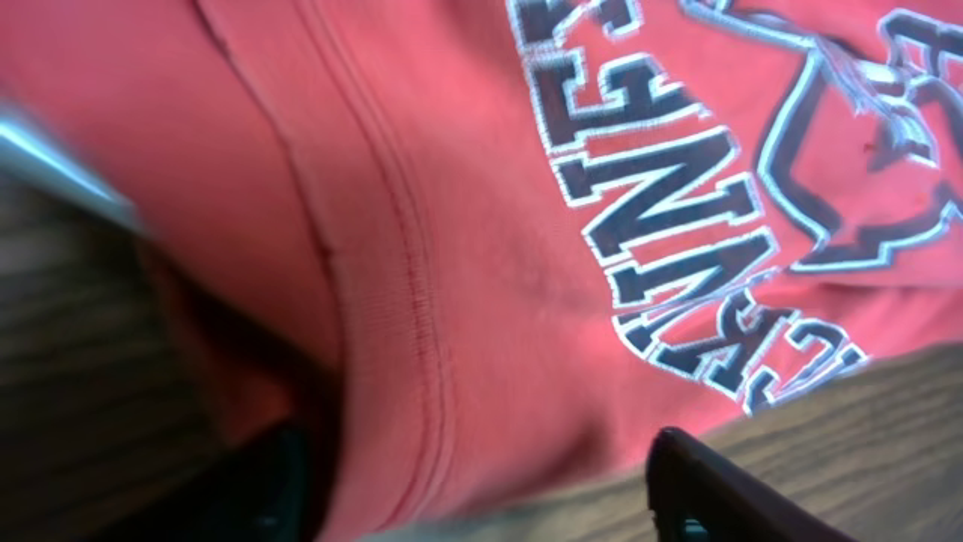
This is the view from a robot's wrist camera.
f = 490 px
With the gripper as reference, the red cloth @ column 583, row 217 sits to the right.
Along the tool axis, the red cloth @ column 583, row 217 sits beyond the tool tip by 3.0 cm.
